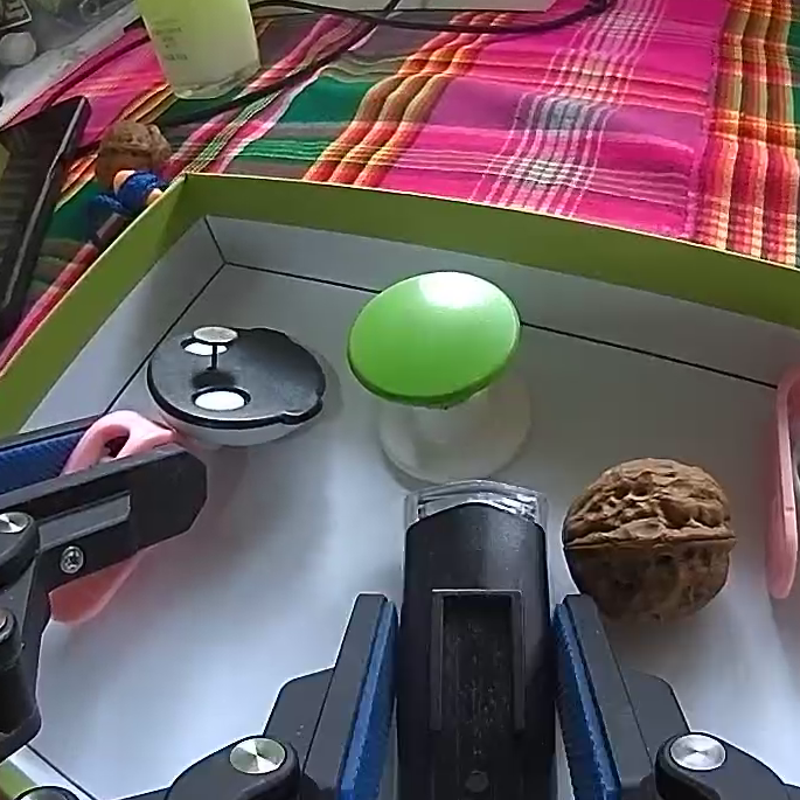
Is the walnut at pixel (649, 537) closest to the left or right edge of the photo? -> right
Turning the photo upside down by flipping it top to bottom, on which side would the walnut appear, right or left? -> right
